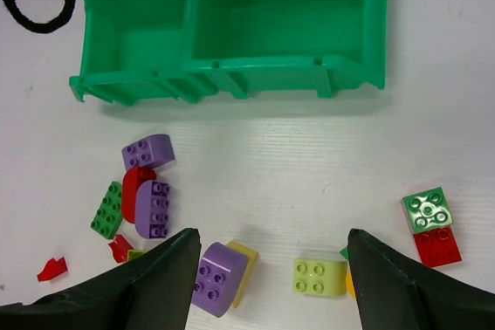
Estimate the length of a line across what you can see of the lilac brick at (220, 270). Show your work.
Real size ≈ 5.8 cm
Opposite edges: (203, 308), (231, 249)
Apparent size = √((231 − 203)² + (308 − 249)²) = 65 px
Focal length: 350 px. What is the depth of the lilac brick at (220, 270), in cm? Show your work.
Depth = focal length × real size / apparent size = 350 × 5.8 / 65 = 31.2 cm
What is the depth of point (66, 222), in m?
0.43
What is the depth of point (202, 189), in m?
0.38
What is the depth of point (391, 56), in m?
0.34
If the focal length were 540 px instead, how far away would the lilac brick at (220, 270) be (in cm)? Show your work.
Depth = focal length × real size / apparent size = 540 × 5.8 / 65 = 48.2 cm
